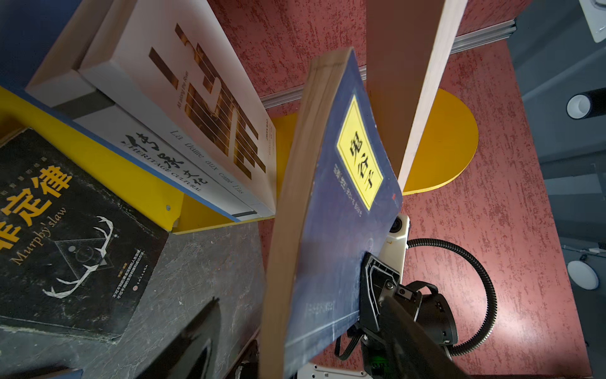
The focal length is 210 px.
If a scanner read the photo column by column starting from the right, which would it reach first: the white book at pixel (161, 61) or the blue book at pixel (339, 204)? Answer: the blue book
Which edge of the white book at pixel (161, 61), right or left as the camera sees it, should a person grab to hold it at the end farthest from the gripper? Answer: left
